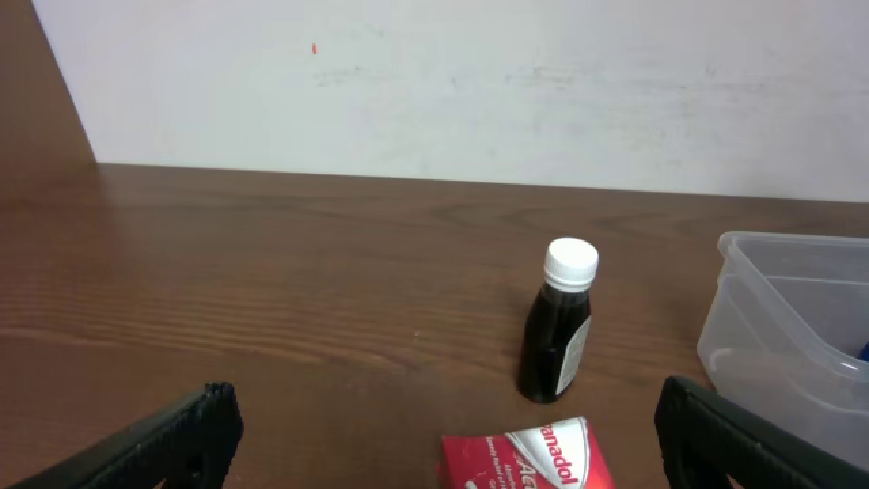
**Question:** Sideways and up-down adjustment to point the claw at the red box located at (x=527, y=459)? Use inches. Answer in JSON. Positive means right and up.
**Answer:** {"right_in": 1.9, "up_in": -5.0}

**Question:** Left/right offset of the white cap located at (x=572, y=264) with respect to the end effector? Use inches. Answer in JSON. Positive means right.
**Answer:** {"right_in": 3.0}

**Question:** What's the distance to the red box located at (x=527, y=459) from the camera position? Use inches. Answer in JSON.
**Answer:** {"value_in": 9.0}

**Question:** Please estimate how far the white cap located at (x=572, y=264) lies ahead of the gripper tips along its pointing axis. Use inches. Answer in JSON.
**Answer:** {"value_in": 6.0}

